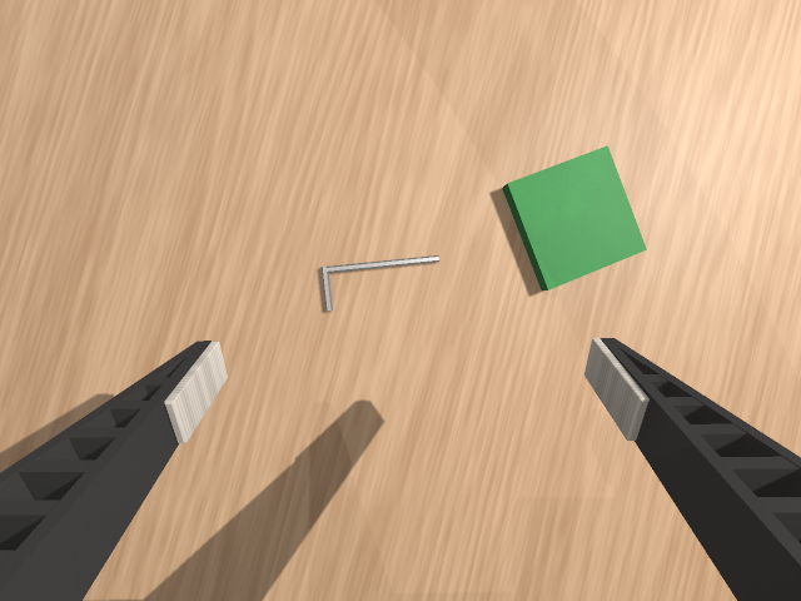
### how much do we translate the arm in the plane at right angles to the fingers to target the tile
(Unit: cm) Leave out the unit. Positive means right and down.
(7.6, -2.0)

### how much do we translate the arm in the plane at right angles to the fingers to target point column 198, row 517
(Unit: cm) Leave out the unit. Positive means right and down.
(-8.6, 9.0)

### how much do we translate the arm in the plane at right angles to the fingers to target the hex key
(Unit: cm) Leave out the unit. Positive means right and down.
(-1.6, -0.2)

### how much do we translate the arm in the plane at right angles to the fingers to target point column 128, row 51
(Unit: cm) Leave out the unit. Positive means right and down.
(-11.6, -8.5)

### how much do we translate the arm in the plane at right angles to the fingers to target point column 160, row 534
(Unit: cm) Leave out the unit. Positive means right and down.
(-10.1, 9.5)

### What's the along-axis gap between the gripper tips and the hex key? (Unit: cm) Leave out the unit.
6.7

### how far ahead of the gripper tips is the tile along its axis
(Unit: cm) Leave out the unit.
8.3

